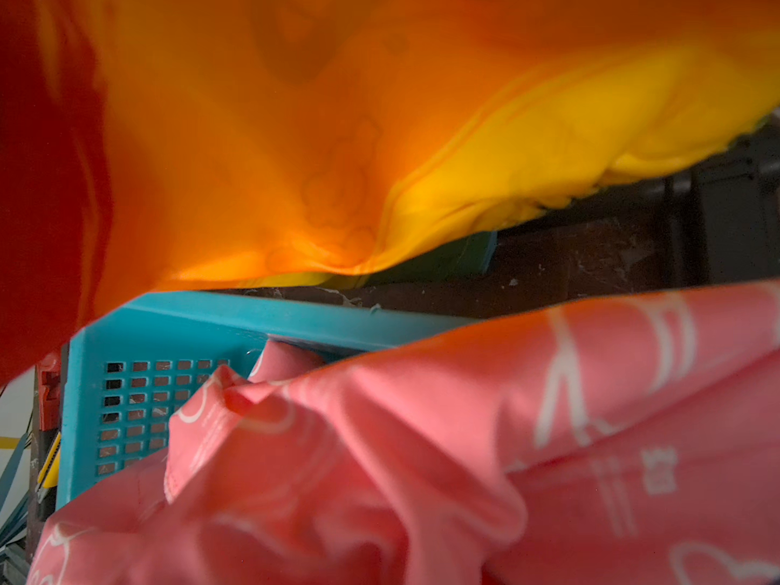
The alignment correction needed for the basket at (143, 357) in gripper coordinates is 193 millimetres left and 50 millimetres down.
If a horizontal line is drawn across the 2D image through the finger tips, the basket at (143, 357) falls above it.
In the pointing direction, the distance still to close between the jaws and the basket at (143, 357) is 154 millimetres.
